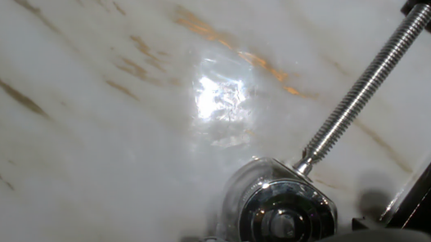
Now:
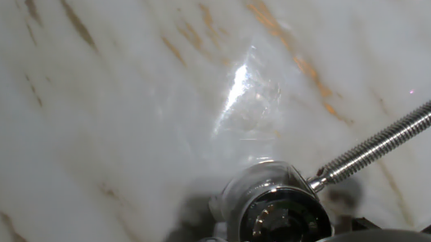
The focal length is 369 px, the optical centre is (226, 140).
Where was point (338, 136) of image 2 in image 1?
[309, 113]
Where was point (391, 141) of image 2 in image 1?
[359, 100]
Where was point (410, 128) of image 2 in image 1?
[372, 81]
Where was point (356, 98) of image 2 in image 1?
[313, 70]
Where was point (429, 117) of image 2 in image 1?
[387, 63]
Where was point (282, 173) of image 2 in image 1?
[268, 168]
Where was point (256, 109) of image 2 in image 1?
[222, 116]
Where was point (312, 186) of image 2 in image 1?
[300, 171]
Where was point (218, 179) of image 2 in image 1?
[210, 196]
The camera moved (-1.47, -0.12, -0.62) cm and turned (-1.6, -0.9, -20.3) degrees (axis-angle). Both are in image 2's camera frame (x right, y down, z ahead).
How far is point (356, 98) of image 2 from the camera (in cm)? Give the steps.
Same point in image 1: (313, 70)
Lens distortion: small
Corrected for the turn = (313, 70) rotated by (1.6, 0.9, 20.3) degrees = (340, 95)
Disparity in x = 340 − 356 = -16 px
Pixels from centre = 340 − 226 = 114 px
Depth = (focal length × move right − pixels from centre × move ahead) / disparity = (369 × (-1.47) − 114 × (-0.62)) / (-16) = (-542.43 − (-70.68)) / (-16) = -471.75 / (-16) = 29.5 cm
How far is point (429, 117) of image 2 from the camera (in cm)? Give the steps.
Same point in image 1: (387, 63)
Lens distortion: small
Corrected for the turn = (387, 63) rotated by (1.6, 0.9, 20.3) degrees = (413, 114)
Disparity in x = 413 − 429 = -16 px
Pixels from centre = 413 − 226 = 187 px
Depth = (focal length × move right − pixels from centre × move ahead) / disparity = (369 × (-1.47) − 187 × (-0.62)) / (-16) = (-542.43 − (-115.94)) / (-16) = -426.49 / (-16) = 26.7 cm
